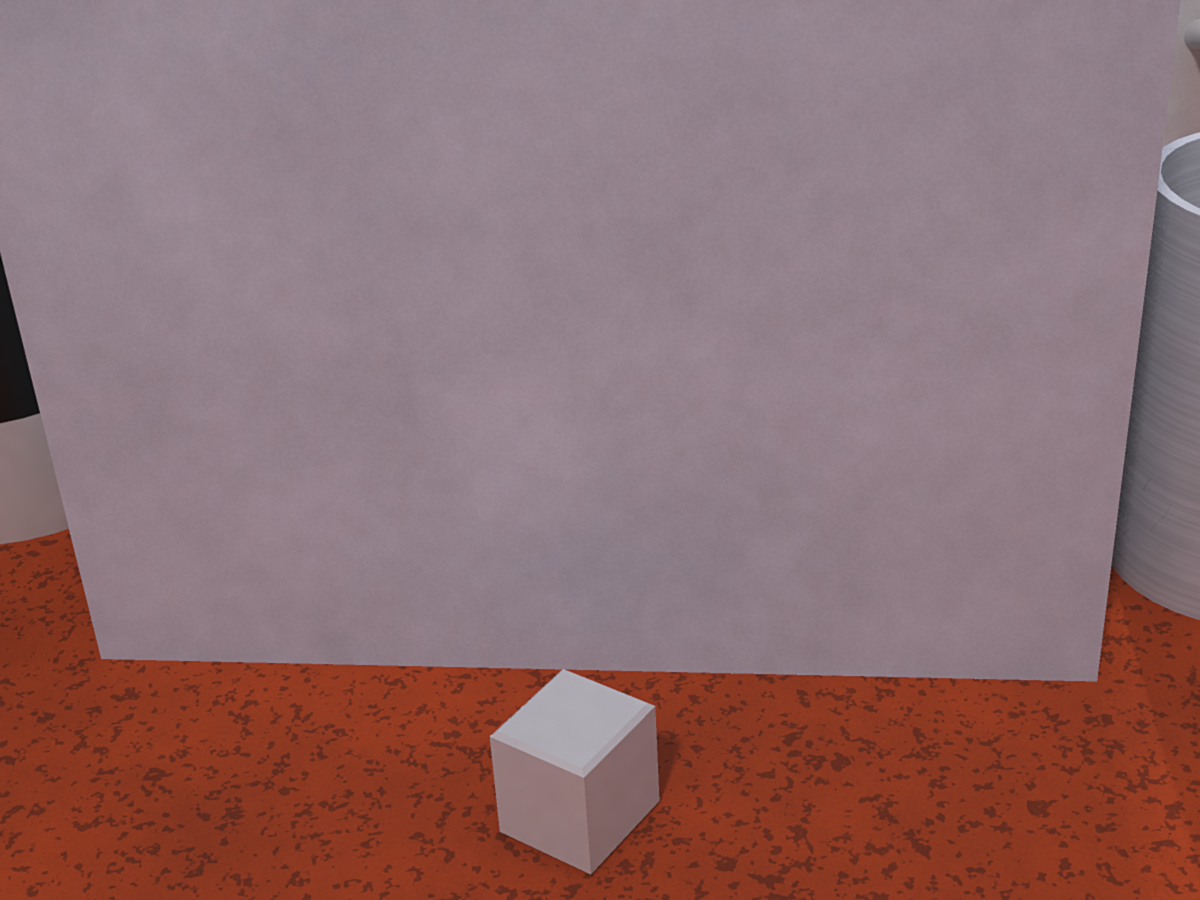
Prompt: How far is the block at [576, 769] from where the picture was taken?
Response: Roughly 15.1 inches

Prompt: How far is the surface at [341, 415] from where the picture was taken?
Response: Roughly 16.8 inches

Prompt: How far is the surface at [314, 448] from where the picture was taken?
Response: Roughly 17.1 inches

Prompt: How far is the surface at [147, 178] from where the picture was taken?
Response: Roughly 15.7 inches

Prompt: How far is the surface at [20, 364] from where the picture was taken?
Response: Roughly 19.7 inches

